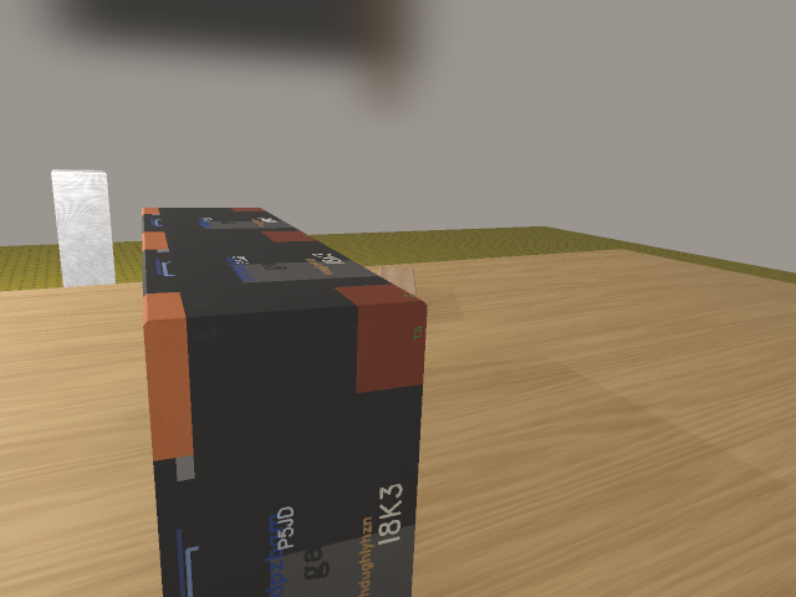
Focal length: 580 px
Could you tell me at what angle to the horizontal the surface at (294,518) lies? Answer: 90 deg
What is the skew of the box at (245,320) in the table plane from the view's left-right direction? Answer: 67 deg
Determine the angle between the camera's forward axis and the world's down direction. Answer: 76 deg
